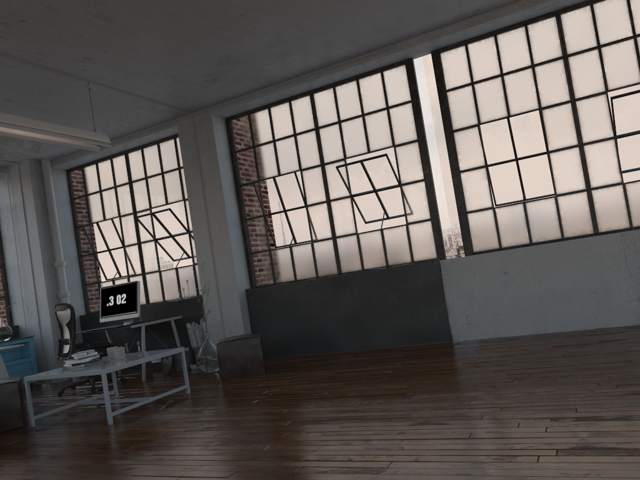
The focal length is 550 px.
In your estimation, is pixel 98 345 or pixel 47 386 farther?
pixel 47 386

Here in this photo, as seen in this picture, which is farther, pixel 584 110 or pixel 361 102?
pixel 361 102

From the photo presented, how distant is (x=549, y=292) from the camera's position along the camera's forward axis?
5536 millimetres

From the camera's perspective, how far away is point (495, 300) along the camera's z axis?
5766mm

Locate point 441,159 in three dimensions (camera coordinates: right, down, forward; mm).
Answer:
(7085, -5617, 32289)

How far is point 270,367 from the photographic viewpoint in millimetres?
6155

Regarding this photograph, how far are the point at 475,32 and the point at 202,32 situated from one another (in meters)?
2.79

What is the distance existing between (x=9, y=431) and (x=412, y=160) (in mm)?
4783

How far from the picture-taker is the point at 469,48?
594 cm

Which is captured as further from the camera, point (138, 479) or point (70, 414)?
point (70, 414)

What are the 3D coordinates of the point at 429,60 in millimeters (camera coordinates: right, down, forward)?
(6392, -11335, 32288)

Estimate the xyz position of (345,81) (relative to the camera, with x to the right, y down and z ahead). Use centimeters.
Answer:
(31, -205, 654)

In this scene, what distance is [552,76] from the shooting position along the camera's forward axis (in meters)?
5.59

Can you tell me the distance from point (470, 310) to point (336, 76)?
120 inches

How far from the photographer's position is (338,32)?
5.45 m

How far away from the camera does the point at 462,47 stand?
235 inches

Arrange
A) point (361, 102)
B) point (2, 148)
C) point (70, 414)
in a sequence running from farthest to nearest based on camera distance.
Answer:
point (2, 148) > point (361, 102) > point (70, 414)

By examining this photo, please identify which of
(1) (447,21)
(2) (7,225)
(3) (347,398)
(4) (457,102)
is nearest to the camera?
(3) (347,398)

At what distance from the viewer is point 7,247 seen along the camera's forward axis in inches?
327

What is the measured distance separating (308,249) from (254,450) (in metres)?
3.92

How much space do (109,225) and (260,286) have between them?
2671mm

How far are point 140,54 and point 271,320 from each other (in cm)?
338

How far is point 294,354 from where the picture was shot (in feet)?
22.3
